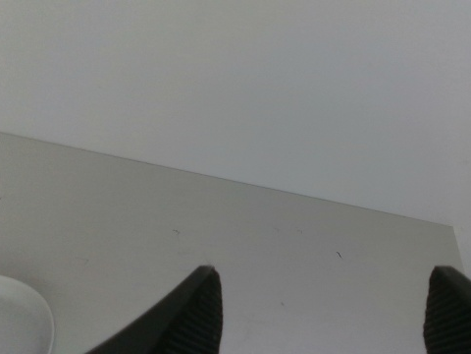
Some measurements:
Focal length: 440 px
Q1. With depth held fixed, what translation aligns the gripper with the white bowl at column 14, row 310?
A1. 0.28m left, then 0.19m down

Q2. Report the distance the white bowl at column 14, row 310 lies ahead of the fingertips along the gripper's heading.
A2. approximately 0.25m

